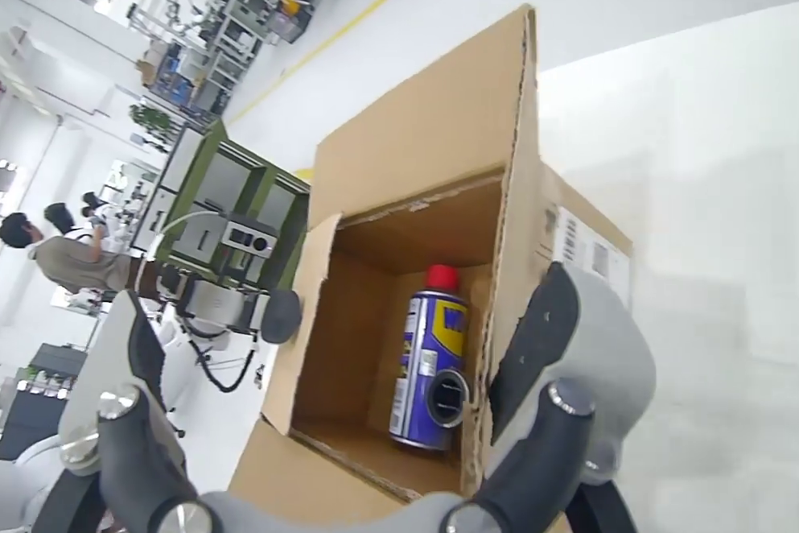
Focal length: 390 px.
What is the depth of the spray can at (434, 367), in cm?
41.6
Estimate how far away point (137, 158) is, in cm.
610.0
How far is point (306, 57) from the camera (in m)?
4.00
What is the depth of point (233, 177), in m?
2.01
